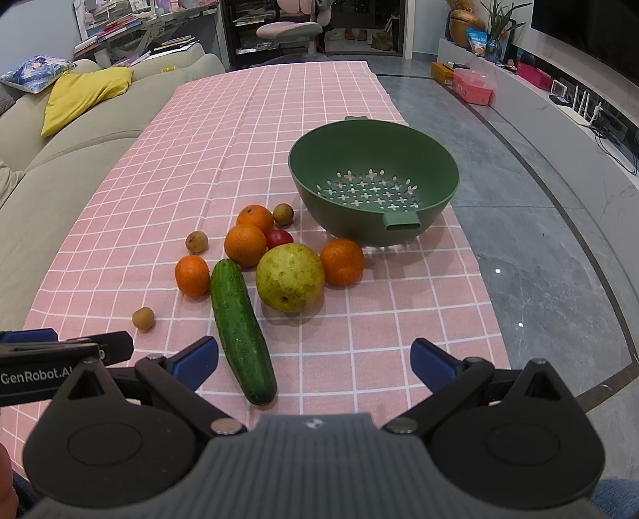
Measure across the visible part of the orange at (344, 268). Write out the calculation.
Physical span ≈ 4.6 cm
Opposite edges: (337, 239), (349, 284)
Span in the image = √((349 - 337)² + (284 - 239)²) = 47 px
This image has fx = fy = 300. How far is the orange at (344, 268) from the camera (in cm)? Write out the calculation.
Distance = focal length × physical span / span in the image = 300 × 4.6 / 47 = 29.4 cm
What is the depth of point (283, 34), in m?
1.581
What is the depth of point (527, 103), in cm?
121.0
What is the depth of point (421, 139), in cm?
35.5
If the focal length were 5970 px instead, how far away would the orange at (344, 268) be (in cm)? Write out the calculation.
Distance = focal length × physical span / span in the image = 5970 × 4.6 / 47 = 584.3 cm
